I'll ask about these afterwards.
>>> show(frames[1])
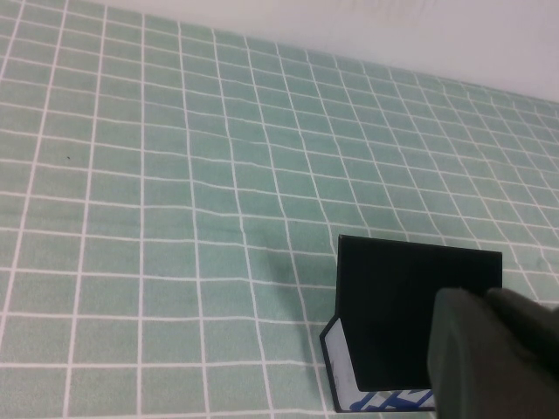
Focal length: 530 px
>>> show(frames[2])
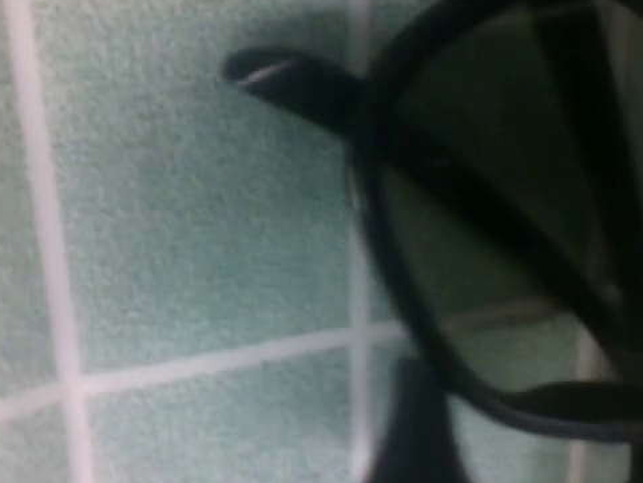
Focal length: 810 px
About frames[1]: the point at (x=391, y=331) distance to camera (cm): 40.9
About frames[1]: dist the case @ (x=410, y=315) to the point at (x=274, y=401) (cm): 12.5
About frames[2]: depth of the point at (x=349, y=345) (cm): 11.8
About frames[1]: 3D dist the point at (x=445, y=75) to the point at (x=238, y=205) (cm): 52.4
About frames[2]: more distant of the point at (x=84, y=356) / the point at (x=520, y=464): point at (x=520, y=464)
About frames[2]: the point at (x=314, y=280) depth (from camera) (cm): 11.2
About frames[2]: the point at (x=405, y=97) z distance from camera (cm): 10.4
